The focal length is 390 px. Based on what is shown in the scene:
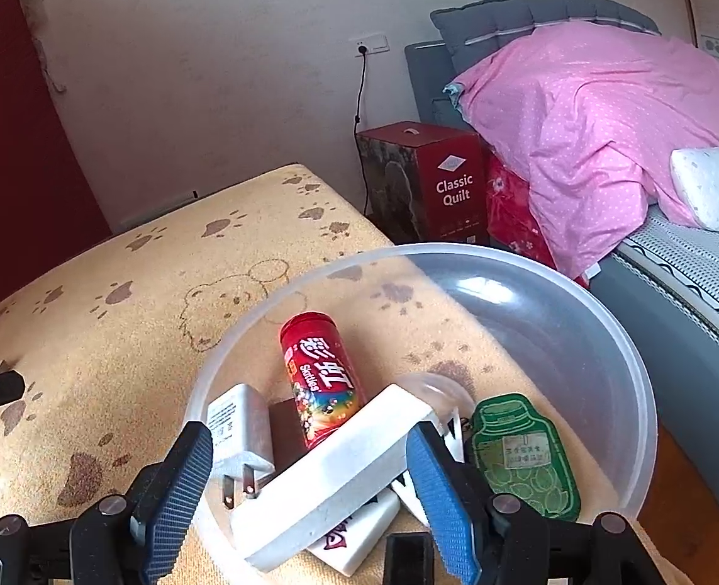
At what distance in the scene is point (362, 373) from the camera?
0.22 metres

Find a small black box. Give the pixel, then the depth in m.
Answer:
[409, 570], 0.108 m

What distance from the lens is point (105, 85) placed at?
1.23 m

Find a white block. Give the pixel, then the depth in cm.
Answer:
(335, 470), 13.1 cm

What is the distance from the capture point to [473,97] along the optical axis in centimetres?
132.6

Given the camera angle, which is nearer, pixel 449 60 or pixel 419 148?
pixel 419 148

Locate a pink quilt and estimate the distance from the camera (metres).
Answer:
(599, 117), 0.785 metres

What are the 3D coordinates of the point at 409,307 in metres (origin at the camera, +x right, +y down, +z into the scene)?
(0.033, 0.010, 0.259)

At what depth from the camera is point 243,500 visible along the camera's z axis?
14.2cm

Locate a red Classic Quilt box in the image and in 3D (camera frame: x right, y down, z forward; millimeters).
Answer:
(426, 180), at (234, -382, 1278)

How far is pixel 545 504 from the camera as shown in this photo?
11.8 cm

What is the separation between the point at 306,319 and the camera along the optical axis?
0.726 feet

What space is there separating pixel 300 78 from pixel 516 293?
160.5cm

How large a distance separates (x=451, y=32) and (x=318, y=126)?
2.404 feet

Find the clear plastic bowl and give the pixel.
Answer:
(618, 337)

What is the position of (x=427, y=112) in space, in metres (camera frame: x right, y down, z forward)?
(0.327, -0.825, 1.631)

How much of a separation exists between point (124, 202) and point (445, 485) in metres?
1.85

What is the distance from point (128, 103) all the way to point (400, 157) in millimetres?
1164

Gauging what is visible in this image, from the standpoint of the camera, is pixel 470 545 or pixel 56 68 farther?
pixel 56 68

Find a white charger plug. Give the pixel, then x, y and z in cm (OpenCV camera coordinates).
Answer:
[241,432], at (-4.9, 5.8, 15.0)

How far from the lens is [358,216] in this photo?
15.31 inches

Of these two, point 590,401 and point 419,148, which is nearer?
point 590,401

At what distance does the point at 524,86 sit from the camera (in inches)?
40.34
